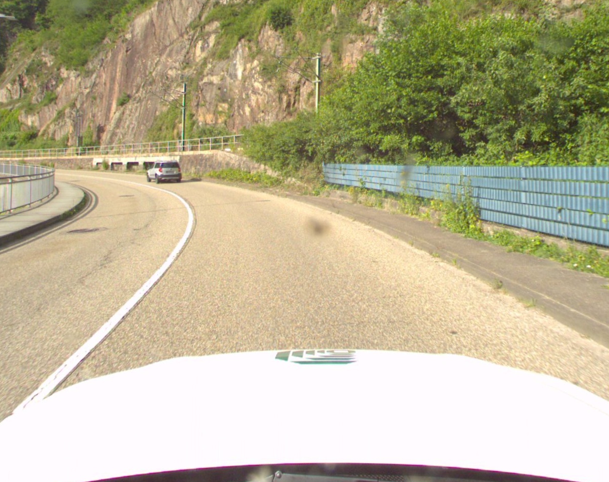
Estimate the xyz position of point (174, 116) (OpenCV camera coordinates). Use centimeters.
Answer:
(-1676, -1562, 6152)

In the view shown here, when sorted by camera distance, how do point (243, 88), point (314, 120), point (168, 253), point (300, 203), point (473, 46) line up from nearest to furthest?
point (168, 253), point (473, 46), point (300, 203), point (314, 120), point (243, 88)

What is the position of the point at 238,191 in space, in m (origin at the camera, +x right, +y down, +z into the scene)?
(-3.50, -2.61, 25.99)

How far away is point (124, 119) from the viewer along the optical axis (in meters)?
71.5

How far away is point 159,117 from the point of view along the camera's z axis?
63589 mm

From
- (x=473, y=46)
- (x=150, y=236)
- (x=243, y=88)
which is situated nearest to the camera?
(x=150, y=236)

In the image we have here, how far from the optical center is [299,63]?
140ft

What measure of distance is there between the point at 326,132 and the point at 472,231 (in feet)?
39.4

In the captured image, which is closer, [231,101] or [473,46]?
[473,46]

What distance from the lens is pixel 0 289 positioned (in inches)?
279

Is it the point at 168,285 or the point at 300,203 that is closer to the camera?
the point at 168,285

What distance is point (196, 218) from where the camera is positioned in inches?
583

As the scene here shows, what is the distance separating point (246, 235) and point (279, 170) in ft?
58.5

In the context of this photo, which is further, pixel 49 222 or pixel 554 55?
pixel 49 222

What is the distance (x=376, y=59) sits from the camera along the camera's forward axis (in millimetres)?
19338

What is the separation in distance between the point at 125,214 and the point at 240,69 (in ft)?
122

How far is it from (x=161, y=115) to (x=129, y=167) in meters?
14.0

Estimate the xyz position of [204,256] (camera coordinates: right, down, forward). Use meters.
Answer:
(-1.76, 0.23, 8.76)

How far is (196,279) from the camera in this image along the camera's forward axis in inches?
274

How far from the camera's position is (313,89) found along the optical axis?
40.6 metres

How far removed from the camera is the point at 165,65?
68695 mm

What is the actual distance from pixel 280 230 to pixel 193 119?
49259 mm

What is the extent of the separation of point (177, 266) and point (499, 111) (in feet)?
33.9
